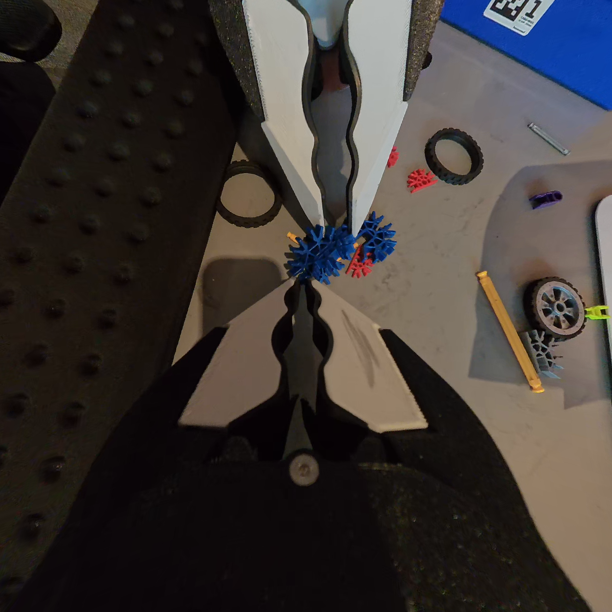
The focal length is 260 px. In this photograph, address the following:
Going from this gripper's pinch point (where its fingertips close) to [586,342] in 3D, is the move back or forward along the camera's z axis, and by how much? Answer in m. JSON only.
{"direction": "forward", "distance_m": 0.034}

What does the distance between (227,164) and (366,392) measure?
159 millimetres

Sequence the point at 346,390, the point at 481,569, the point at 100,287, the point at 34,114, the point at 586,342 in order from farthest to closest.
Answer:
the point at 34,114
the point at 586,342
the point at 100,287
the point at 346,390
the point at 481,569

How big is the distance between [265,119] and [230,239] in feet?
0.224

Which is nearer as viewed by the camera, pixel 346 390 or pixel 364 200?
pixel 346 390

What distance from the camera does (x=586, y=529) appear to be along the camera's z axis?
0.160 m

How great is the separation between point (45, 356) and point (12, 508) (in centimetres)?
6.0

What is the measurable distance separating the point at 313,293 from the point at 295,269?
1.37 inches

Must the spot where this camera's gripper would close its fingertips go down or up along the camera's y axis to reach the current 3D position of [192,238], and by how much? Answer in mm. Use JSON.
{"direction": "up", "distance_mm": 23}

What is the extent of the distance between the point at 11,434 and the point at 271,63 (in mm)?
193

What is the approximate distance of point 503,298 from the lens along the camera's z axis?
0.183m

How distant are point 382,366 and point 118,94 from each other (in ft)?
0.656

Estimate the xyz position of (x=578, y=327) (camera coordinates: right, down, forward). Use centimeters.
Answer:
(19.0, 1.5, 17.9)

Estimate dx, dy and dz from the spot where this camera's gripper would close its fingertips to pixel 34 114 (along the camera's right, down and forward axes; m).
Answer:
(-0.236, -0.151, 0.070)

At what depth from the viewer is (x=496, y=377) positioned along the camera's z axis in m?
0.171

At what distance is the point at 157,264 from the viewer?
0.430 feet

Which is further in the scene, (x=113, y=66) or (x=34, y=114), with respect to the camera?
(x=34, y=114)

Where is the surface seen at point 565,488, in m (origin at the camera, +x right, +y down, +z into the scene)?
(0.165, 0.116, 0.163)

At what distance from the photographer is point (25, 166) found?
0.132 metres

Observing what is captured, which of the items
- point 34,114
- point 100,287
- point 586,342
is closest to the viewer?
point 100,287

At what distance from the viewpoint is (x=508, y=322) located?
0.174 metres

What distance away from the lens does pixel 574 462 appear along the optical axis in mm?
168

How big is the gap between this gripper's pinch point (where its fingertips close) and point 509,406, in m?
0.157

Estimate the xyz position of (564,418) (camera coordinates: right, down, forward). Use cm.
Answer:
(17.4, 7.6, 17.3)

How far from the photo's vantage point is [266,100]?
0.116 metres

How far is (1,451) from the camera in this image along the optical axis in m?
0.107
